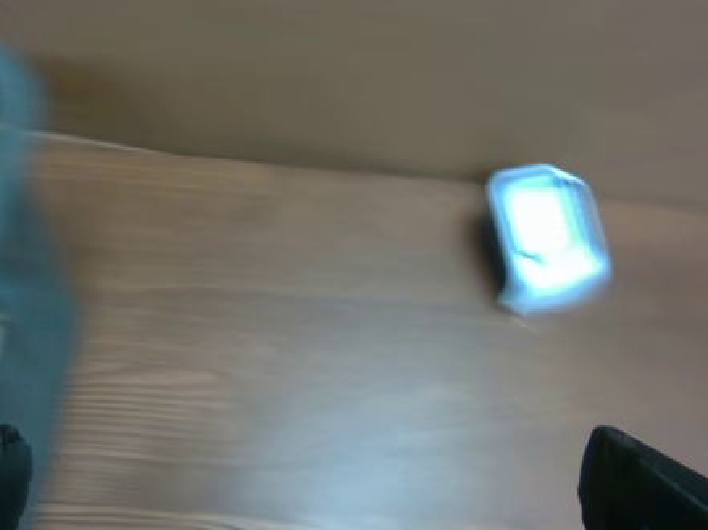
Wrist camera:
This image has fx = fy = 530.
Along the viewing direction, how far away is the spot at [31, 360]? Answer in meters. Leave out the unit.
0.345
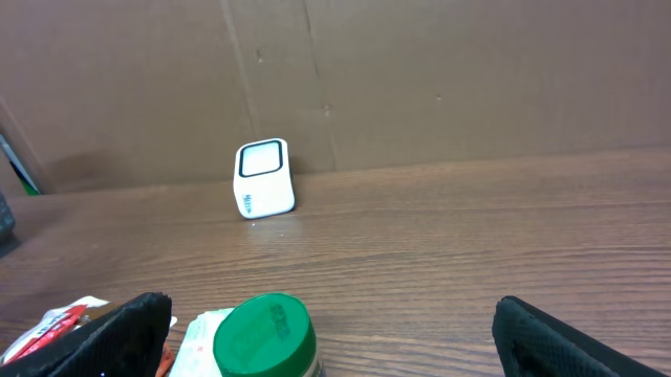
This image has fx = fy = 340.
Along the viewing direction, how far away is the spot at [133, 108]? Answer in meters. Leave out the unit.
0.702
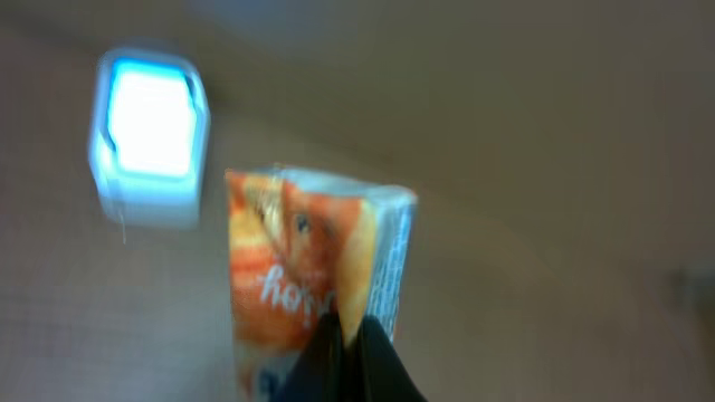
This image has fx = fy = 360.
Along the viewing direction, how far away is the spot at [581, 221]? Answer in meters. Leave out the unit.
0.547
